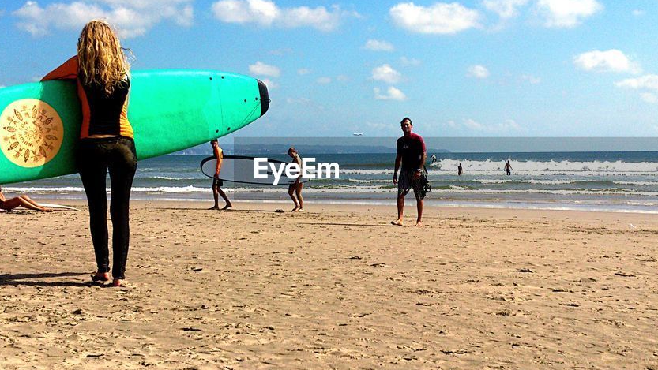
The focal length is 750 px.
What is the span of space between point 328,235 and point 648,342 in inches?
243

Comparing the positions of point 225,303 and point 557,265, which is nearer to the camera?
point 225,303

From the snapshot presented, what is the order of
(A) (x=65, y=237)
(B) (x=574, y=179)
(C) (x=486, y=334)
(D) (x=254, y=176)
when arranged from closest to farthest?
(C) (x=486, y=334), (A) (x=65, y=237), (D) (x=254, y=176), (B) (x=574, y=179)

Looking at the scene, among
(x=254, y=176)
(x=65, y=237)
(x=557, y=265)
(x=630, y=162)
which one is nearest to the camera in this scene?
(x=557, y=265)

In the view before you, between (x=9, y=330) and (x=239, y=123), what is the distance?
4.06 meters

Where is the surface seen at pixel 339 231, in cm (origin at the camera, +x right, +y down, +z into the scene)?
(15, 66, 1067)

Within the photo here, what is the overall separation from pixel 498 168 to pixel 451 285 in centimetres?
5288

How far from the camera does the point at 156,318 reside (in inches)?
181

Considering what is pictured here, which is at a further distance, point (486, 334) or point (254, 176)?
point (254, 176)

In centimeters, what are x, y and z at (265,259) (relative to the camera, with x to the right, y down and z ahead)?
(-61, 73, 734)

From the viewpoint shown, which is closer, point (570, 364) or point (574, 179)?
point (570, 364)

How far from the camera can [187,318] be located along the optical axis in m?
4.62

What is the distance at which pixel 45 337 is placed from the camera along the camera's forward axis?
13.5 ft

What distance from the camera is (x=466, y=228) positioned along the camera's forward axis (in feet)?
38.4

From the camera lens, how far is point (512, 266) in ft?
22.9

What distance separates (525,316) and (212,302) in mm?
2080

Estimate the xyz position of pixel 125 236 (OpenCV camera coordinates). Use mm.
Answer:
(-1491, 376, 5639)

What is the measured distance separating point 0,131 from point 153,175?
41486 millimetres

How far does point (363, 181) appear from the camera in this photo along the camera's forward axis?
112ft

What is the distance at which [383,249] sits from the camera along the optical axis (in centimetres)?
830

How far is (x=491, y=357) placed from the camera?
3.78 metres

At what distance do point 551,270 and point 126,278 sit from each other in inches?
144

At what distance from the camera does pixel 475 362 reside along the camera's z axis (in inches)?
145
